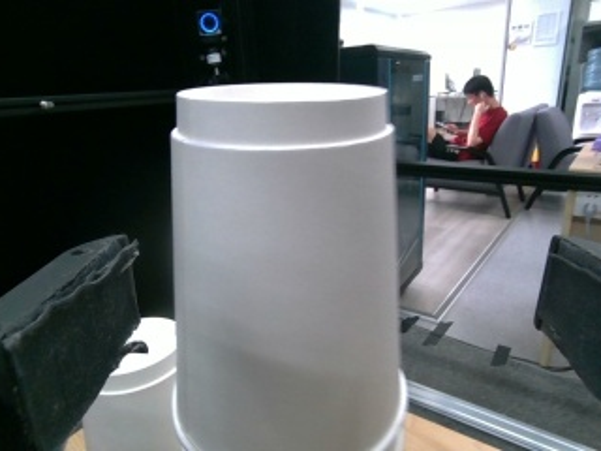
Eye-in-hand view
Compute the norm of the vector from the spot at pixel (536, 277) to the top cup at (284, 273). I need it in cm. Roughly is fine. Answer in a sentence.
The distance separating the spot at pixel (536, 277) and the top cup at (284, 273) is roughly 245 centimetres.
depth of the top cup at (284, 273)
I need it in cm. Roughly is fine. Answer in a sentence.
In this image, the depth of the top cup at (284, 273) is roughly 10 centimetres.
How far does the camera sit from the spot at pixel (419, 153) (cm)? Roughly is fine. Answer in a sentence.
Along the camera's viewing axis, the spot at pixel (419, 153) is 180 centimetres out.
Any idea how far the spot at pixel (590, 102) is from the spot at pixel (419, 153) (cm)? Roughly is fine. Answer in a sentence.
The estimated distance from the spot at pixel (419, 153) to the spot at pixel (590, 102) is 312 centimetres.
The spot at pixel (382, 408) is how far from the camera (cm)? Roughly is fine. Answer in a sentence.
The camera is separated from the spot at pixel (382, 408) by 13 centimetres.
